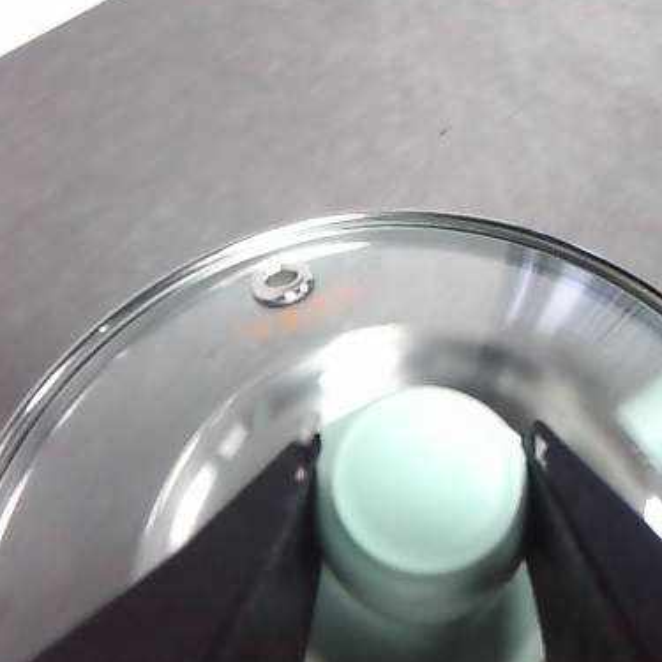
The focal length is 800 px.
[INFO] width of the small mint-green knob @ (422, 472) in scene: 2.7 centimetres.
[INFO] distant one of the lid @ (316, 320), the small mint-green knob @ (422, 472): The lid.
